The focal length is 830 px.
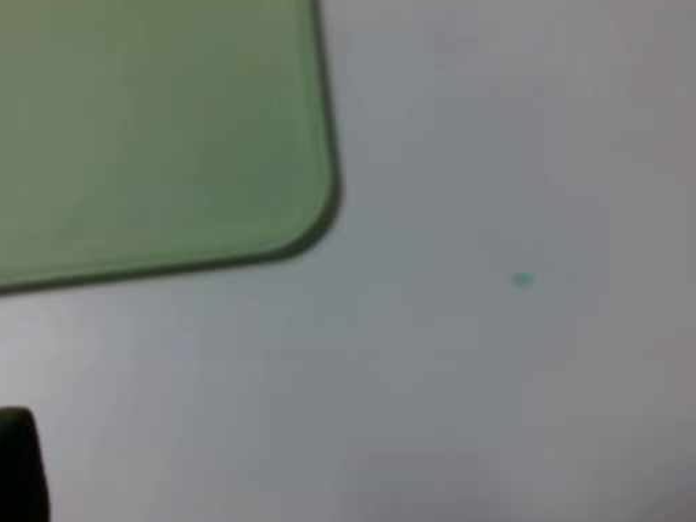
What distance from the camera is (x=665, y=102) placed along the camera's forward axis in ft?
1.284

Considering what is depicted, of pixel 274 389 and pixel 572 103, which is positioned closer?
pixel 274 389

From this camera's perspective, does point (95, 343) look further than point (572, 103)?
No

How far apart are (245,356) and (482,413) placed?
0.336ft

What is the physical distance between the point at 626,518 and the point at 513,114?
0.595 ft

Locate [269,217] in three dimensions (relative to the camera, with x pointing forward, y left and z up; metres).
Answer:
(0.358, 0.034, 0.019)

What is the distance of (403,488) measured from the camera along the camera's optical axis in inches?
13.55

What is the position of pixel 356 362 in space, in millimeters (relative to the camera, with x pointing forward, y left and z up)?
(352, -4, -43)

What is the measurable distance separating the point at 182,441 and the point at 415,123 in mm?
171

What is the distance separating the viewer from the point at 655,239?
377mm

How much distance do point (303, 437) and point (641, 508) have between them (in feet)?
0.474

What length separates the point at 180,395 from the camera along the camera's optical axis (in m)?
0.341

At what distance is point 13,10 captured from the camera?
1.198ft

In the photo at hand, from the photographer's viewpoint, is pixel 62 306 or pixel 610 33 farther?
pixel 610 33

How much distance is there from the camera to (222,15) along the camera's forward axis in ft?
1.230

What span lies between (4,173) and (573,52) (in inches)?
10.23

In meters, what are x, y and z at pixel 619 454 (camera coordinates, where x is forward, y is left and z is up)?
(0.357, -0.115, -0.082)

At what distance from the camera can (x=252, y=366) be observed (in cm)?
34.7

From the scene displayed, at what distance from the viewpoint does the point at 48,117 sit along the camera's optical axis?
1.171 feet

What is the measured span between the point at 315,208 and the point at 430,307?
65 millimetres

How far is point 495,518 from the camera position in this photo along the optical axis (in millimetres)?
346
